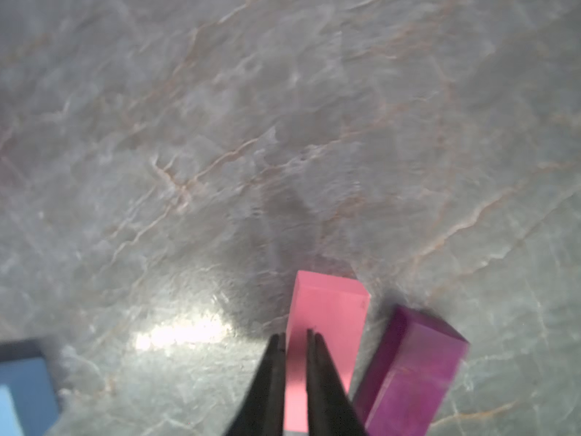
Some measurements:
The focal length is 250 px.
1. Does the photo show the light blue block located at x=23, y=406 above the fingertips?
Nope.
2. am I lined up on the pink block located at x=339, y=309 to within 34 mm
yep
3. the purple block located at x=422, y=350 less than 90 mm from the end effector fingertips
yep
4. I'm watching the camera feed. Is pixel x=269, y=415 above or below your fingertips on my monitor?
Below.
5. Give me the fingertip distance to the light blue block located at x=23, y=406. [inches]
Approximately 4 in.
